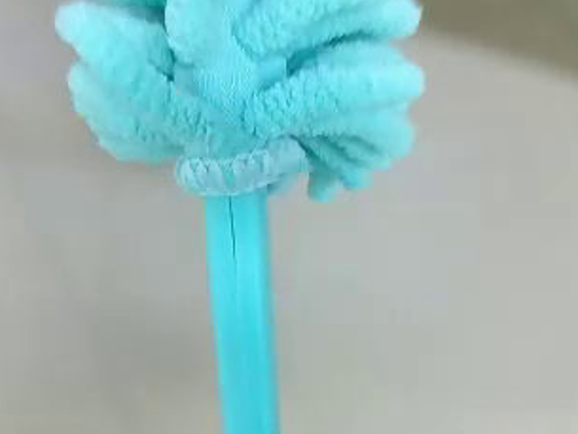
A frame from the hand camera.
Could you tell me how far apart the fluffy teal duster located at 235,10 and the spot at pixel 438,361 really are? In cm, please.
28.1
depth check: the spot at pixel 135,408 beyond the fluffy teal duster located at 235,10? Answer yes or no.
yes
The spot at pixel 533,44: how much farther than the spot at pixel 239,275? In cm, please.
24.3
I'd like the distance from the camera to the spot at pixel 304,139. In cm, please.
12.2
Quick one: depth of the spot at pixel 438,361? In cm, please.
35.2
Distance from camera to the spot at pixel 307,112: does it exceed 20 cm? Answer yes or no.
no
